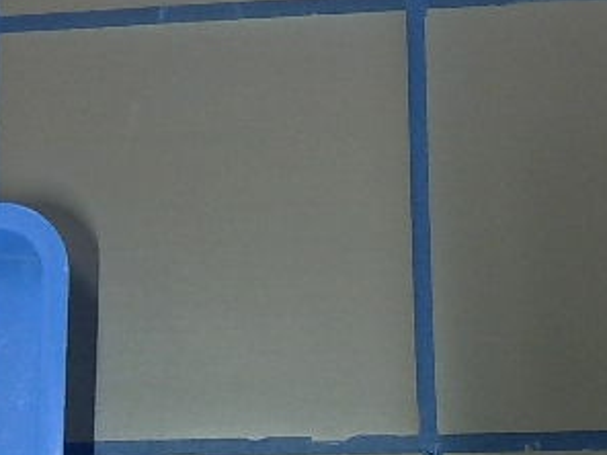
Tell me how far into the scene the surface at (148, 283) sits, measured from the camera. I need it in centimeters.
52
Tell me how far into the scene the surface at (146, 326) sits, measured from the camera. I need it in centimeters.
52
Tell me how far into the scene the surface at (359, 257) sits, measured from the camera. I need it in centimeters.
51
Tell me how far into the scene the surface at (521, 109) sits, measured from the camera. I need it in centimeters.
51
